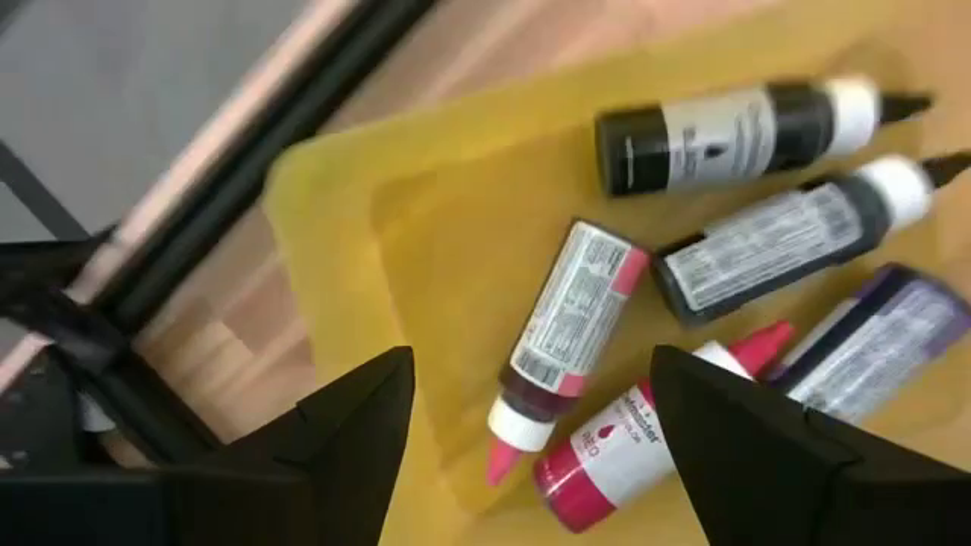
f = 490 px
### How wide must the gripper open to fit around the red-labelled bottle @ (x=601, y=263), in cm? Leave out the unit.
2.9

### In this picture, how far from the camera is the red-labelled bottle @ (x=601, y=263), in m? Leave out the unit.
0.182

